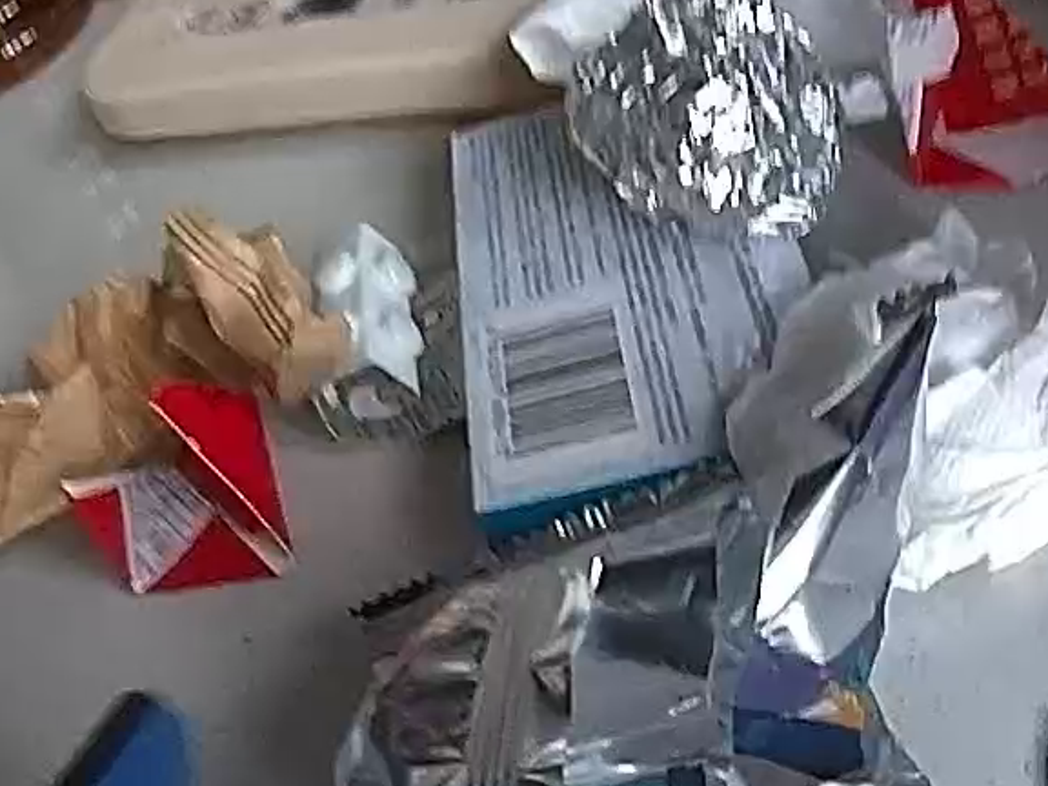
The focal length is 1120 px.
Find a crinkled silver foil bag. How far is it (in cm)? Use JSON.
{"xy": [705, 111], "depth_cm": 17.5}
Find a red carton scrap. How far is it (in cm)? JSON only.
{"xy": [997, 119], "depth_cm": 22.7}
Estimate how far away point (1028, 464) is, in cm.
15.9
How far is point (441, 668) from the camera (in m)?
0.13
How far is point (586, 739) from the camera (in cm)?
11.7
